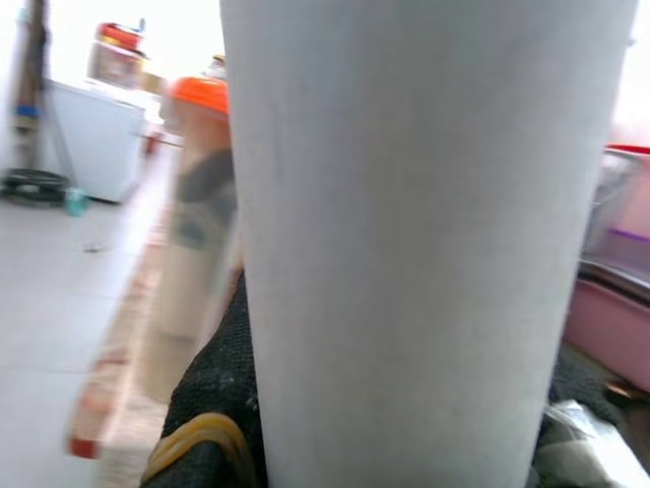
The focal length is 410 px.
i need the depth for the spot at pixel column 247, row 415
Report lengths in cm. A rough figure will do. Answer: 6 cm
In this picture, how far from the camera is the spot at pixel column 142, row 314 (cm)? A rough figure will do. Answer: 47 cm
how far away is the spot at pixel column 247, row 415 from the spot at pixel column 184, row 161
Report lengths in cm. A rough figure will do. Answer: 32 cm
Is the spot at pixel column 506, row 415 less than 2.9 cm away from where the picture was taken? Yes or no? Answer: No
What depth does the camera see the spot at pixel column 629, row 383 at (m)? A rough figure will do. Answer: 0.46 m
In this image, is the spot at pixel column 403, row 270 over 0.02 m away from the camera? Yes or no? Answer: Yes
